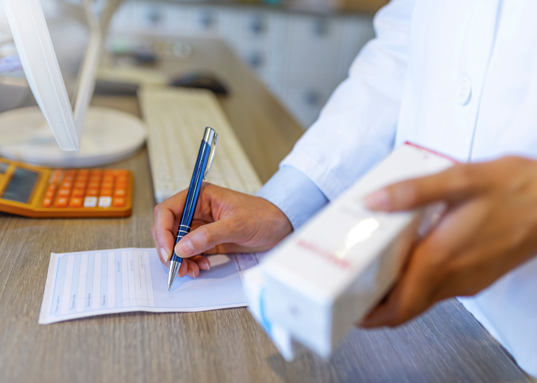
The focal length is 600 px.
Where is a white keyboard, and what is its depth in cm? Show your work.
Position in the image: (185, 141)
Edges: (139, 91), (254, 194)
Size in the image = √((254 - 139)² + (194 - 91)²) = 154 px
Real size ≈ 19.4 cm
Depth = focal length · real size / size in the image = 600 · 19.4 / 154 = 75.6 cm
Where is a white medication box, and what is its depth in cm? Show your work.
Position in the image: (339, 260)
Edges: (270, 336), (437, 154)
Size in the image = √((437 - 270)² + (336 - 154)²) = 247 px
Real size ≈ 14.5 cm
Depth = focal length · real size / size in the image = 600 · 14.5 / 247 = 35.2 cm
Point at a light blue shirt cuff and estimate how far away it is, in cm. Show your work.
Position in the image: (294, 195)
Edges: (270, 179), (316, 211)
Size in the image = √((316 - 270)² + (211 - 179)²) = 56 px
Real size ≈ 5.4 cm
Depth = focal length · real size / size in the image = 600 · 5.4 / 56 = 57.9 cm
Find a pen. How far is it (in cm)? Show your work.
Position in the image: (194, 196)
Edges: (168, 289), (212, 128)
Size in the image = √((212 - 168)² + (289 - 128)²) = 167 px
Real size ≈ 14.6 cm
Depth = focal length · real size / size in the image = 600 · 14.6 / 167 = 52.5 cm
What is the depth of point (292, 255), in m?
0.34
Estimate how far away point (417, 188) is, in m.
0.35
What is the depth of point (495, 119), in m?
0.47
